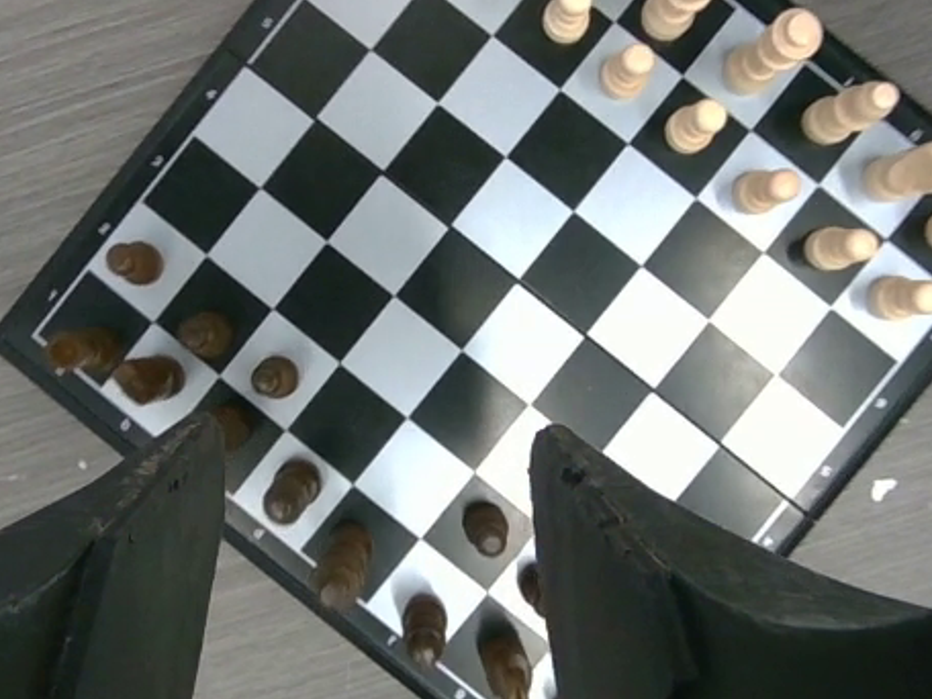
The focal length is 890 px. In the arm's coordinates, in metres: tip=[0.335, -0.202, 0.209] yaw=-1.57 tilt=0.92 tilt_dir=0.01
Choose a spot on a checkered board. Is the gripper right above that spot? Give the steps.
Checkered board: pixel (444, 229)
Going straight down, the gripper lands at: (388, 403)
Error right in the picture ~ 0.021 m
Error up in the picture ~ 0.063 m
Picture right, in the arm's axes = (cos(yaw), sin(yaw)) = (cos(-1.57), sin(-1.57)) = (0.001, -1.000)
Picture up, in the arm's axes = (-sin(yaw), cos(yaw)) = (1.000, 0.001)
Move = error right * picture right + error up * picture up = 0.021 * (0.001, -1.000) + 0.063 * (1.000, 0.001) = (0.063, -0.021) m
New position = tip + move = (0.335, -0.202) + (0.063, -0.021) = (0.398, -0.223) m
Distance to move = sqrt(0.063**2 + (-0.021)**2) = 0.066 m
Lined up (within 0.02 m)? 0.066 >= 0.02, so no
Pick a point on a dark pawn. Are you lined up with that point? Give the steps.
Dark pawn: pixel (295, 489)
Going straight down, the gripper lands at: (388, 403)
Error right in the picture ~ -0.030 m
Error up in the picture ~ -0.027 m
Picture right, in the arm's axes = (cos(yaw), sin(yaw)) = (cos(-1.57), sin(-1.57)) = (0.001, -1.000)
Picture up, in the arm's axes = (-sin(yaw), cos(yaw)) = (1.000, 0.001)
Move = error right * picture right + error up * picture up = -0.030 * (0.001, -1.000) + (-0.027) * (1.000, 0.001) = (-0.027, 0.030) m
New position = tip + move = (0.335, -0.202) + (-0.027, 0.030) = (0.308, -0.172) m
Distance to move = sqrt((-0.027)**2 + 0.030**2) = 0.040 m
Lined up (within 0.02 m)? 0.040 >= 0.02, so no
